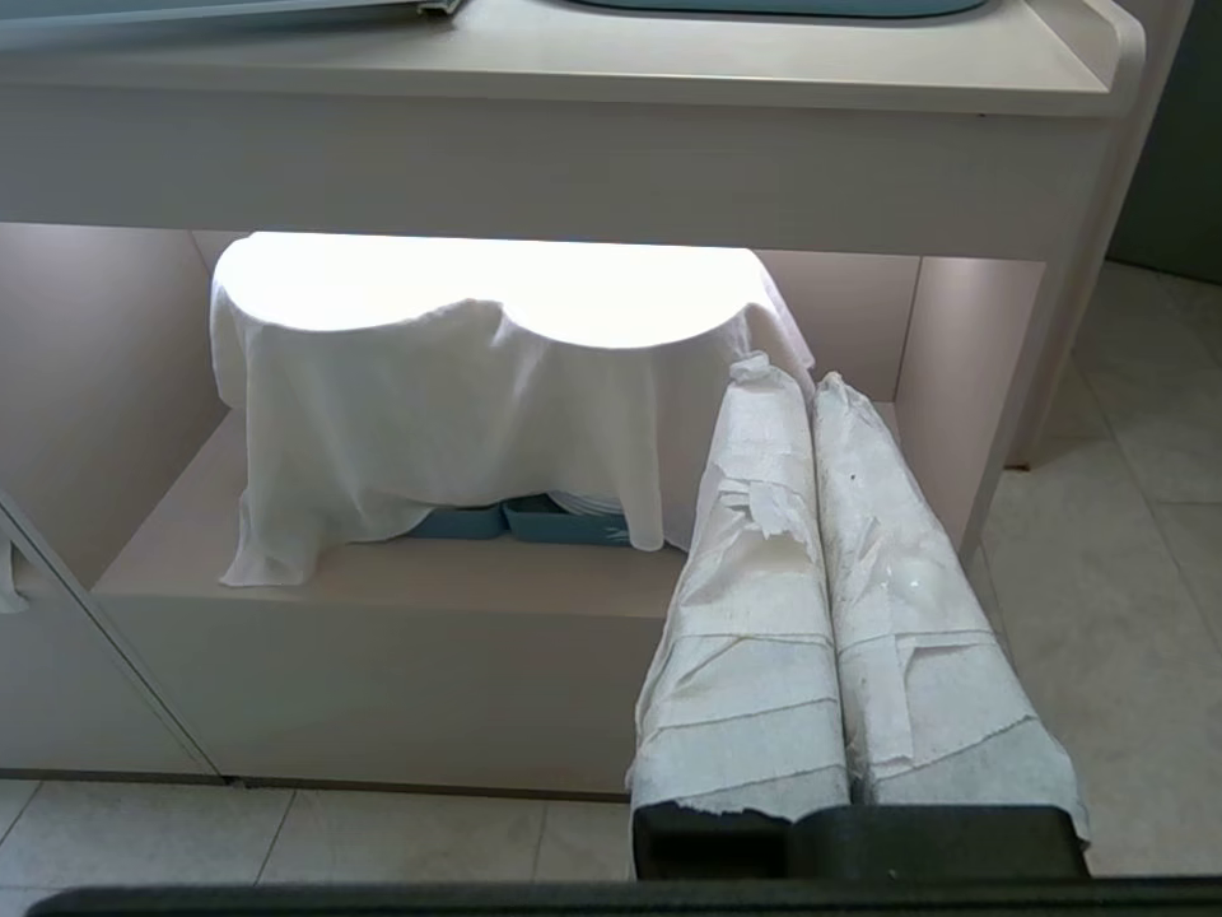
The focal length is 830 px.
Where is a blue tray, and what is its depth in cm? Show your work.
Location: (474, 524)
Edges: (415, 527), (506, 520)
Span in pixels = √((506 − 415)² + (527 − 520)²) = 91 px
Physical span ≈ 9.5 cm
Depth = focal length × physical span ÷ span in pixels = 830 × 9.5 ÷ 91 = 86.6 cm
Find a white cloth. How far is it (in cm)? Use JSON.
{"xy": [457, 371], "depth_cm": 75.5}
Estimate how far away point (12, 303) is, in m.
0.720
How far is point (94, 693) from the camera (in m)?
0.938
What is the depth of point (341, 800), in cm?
108.5
